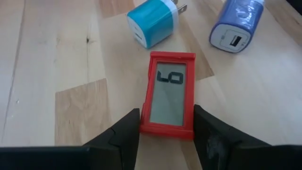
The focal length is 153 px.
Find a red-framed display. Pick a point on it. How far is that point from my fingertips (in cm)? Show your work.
Where the fingertips would meet: at (166, 113), depth ~ 11.0 cm
Red-framed display: at (168, 96), depth ~ 9.9 cm
Ahead = object depth - fingertip depth = 9.9 - 11.0 = -1.1 cm
Right of the fingertips ~ 0.1 cm
Down from the fingertips ~ -1.3 cm
Distance = sqrt(ahead**2 + right**2 + down**2) = sqrt((-1.1)**2 + 0.1**2 + (-1.3)**2) = 1.7 cm
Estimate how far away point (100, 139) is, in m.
0.063
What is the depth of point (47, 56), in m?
0.134
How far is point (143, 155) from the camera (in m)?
0.095
